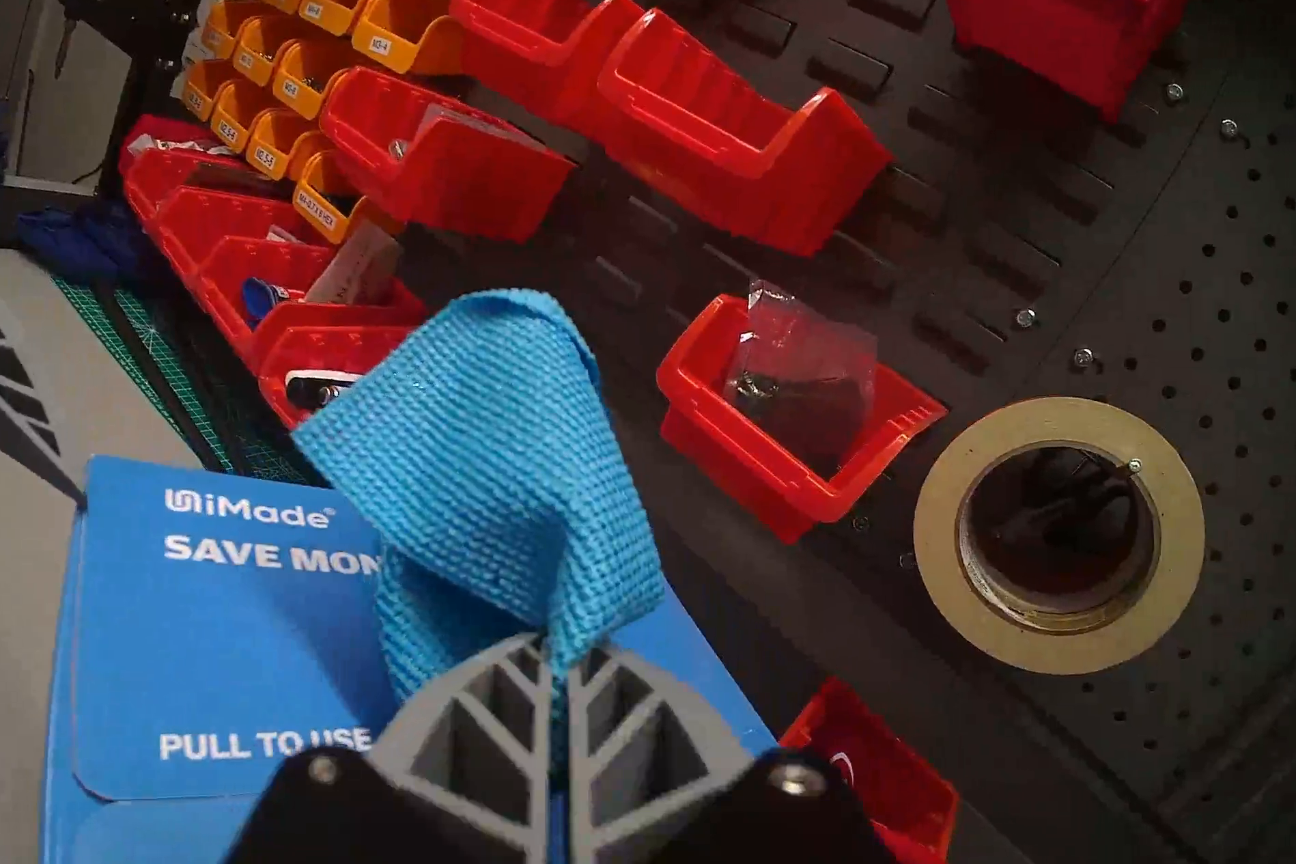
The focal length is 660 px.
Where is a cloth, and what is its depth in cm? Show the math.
Pixel: (474, 450)
Opposite edges: (382, 539), (616, 444)
Size in the image = sqrt((616 - 382)^2 + (539 - 444)^2) = 253 px
Real size ≈ 4.6 cm
Distance = focal length * real size / size in the image = 660 * 4.6 / 253 = 12.0 cm
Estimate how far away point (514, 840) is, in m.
0.069
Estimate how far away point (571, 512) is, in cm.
10.6
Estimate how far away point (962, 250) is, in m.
0.361
